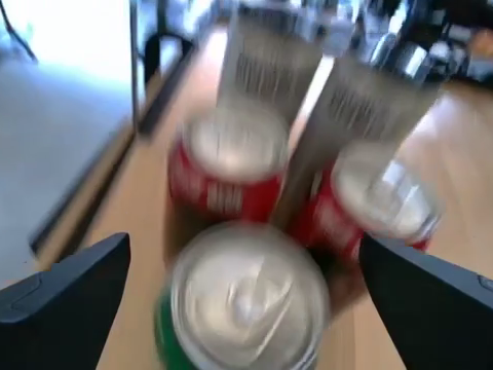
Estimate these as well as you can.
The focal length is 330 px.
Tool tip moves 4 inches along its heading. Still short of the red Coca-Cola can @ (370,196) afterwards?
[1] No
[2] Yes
[1]

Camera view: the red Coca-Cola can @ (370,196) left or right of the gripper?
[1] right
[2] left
[1]

